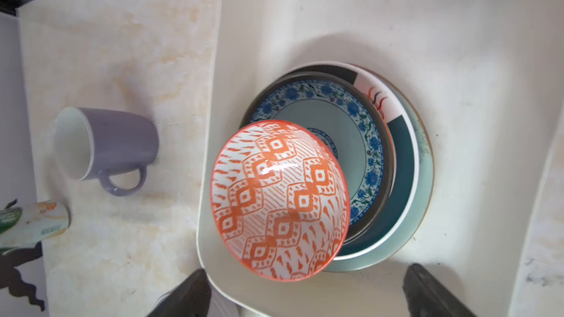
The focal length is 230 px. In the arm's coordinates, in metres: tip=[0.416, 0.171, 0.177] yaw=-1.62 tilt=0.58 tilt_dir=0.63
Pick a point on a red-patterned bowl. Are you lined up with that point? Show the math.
Red-patterned bowl: pixel (279, 190)
Spot straight below the gripper: (345, 222)
Offset right in the picture ≈ -0.074 m
Offset up in the picture ≈ 0.008 m
Picture right, in the arm's axes = (cos(yaw), sin(yaw)) = (cos(-1.62), sin(-1.62)) = (-0.049, -0.999)
Picture up, in the arm's axes = (-sin(yaw), cos(yaw)) = (0.999, -0.049)
Move = offset right × picture right + offset up × picture up = -0.074 × (-0.049, -0.999) + 0.008 × (0.999, -0.049) = (0.012, 0.074) m
New position = tip + move = (0.416, 0.171) + (0.012, 0.074) = (0.428, 0.245) m
Distance to move = √(0.012² + 0.074²) = 0.075 m
Lined up (within 0.02 m)? 0.075 ≥ 0.02, so no
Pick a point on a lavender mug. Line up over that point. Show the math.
Lavender mug: pixel (104, 141)
Spot straight below the gripper: (345, 222)
Offset right in the picture ≈ -0.304 m
Offset up in the picture ≈ 0.054 m
Picture right, in the arm's axes = (cos(yaw), sin(yaw)) = (cos(-1.62), sin(-1.62)) = (-0.049, -0.999)
Picture up, in the arm's axes = (-sin(yaw), cos(yaw)) = (0.999, -0.049)
Move = offset right × picture right + offset up × picture up = -0.304 × (-0.049, -0.999) + 0.054 × (0.999, -0.049) = (0.069, 0.301) m
New position = tip + move = (0.416, 0.171) + (0.069, 0.301) = (0.485, 0.472) m
Distance to move = √(0.069² + 0.301²) = 0.309 m
Lined up to begin with (within 0.02 m)? 0.309 ≥ 0.02, so no
